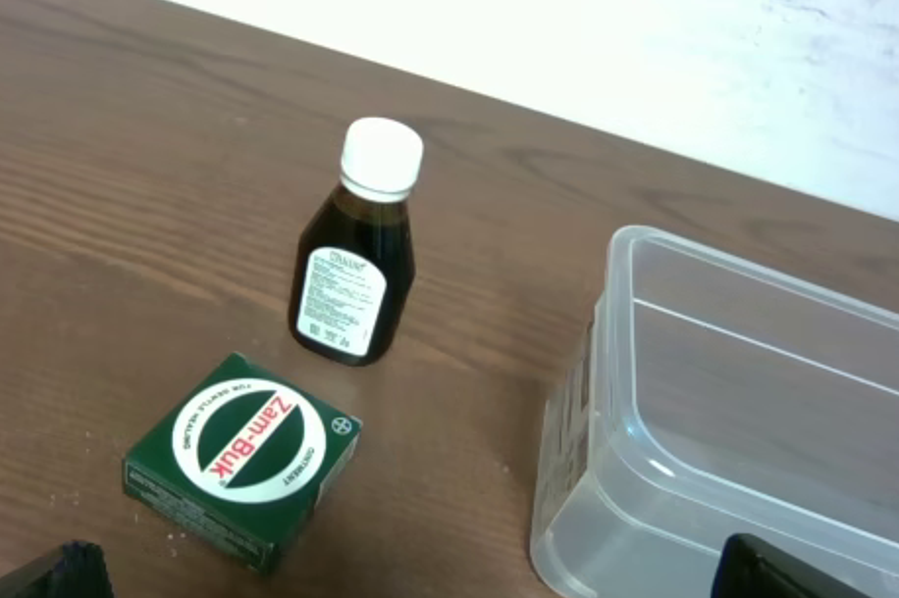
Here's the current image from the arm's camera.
1. Swinging the camera left or right would put the dark green Bayer box at pixel (232, 465) farther from the centre of view. Which is it?
Right
2. If this photo were rotated 360 degrees, which side would the dark green Bayer box at pixel (232, 465) be on, right or left?
Left
